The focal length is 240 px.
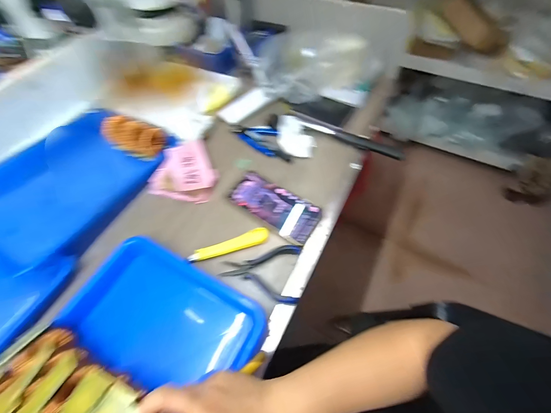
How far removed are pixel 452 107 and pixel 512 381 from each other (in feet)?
4.113

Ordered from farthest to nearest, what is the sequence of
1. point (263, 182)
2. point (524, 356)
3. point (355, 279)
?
1. point (355, 279)
2. point (263, 182)
3. point (524, 356)

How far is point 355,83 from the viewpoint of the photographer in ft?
1.700

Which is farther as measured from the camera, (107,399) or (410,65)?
(410,65)

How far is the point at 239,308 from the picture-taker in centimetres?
32.4

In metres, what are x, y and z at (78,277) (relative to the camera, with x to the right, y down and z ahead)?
(-0.296, 0.107, 0.361)

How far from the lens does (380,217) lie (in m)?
1.106

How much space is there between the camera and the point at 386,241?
1054mm

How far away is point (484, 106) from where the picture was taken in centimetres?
106.9

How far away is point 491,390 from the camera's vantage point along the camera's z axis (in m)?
0.253

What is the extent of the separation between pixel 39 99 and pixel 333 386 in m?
0.661

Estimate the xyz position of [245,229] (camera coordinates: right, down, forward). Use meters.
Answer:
(-0.051, 0.039, 0.414)

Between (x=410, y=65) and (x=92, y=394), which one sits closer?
(x=92, y=394)

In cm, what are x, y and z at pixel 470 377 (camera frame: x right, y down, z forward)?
(21.6, 18.9, 26.6)

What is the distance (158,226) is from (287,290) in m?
0.245

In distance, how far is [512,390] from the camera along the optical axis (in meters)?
0.241

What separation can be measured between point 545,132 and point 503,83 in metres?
0.287

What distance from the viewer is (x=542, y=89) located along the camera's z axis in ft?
2.961

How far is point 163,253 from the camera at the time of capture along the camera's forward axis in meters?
0.366

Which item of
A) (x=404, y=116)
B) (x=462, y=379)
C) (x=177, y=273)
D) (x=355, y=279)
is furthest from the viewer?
(x=404, y=116)

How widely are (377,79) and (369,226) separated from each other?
0.711m

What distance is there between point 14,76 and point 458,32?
134.5 cm
